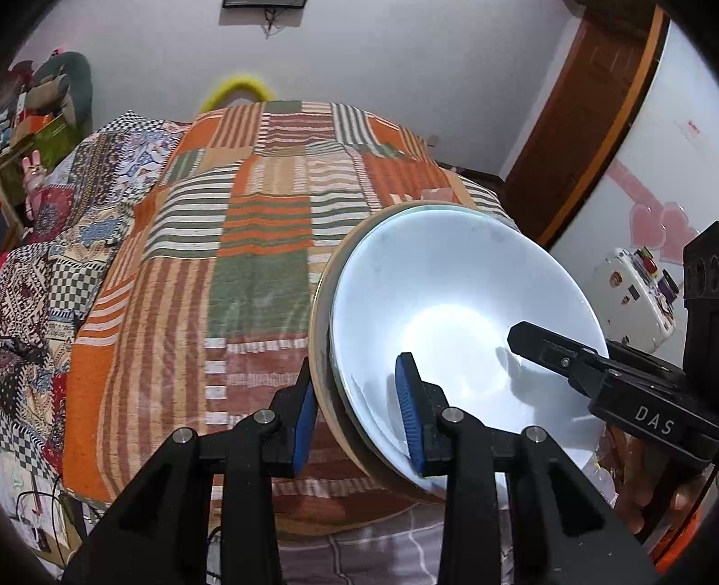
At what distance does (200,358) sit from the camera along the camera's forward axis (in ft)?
0.745

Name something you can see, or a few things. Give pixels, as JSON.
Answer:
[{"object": "patterned blanket", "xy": [45, 251]}, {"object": "wooden door", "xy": [584, 128]}]

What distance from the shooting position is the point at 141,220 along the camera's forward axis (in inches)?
14.38

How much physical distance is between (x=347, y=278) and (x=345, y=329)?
20mm

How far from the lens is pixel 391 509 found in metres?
0.177

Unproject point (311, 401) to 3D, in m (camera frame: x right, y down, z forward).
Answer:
(-0.017, 0.038, 0.092)

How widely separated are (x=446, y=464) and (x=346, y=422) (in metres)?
0.038

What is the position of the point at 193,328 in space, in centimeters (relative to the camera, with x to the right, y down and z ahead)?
(-16.3, 3.6, 23.9)

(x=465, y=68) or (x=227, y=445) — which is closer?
(x=227, y=445)

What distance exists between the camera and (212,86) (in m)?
1.010

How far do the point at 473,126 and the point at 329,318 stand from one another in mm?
2179

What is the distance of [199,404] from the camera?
0.669ft

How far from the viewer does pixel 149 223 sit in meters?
0.335

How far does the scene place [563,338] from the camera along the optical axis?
0.114 meters

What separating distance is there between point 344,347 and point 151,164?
0.785 m

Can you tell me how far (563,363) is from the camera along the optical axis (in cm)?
10.8

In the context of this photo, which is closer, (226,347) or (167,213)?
(226,347)

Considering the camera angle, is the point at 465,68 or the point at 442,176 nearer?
the point at 442,176
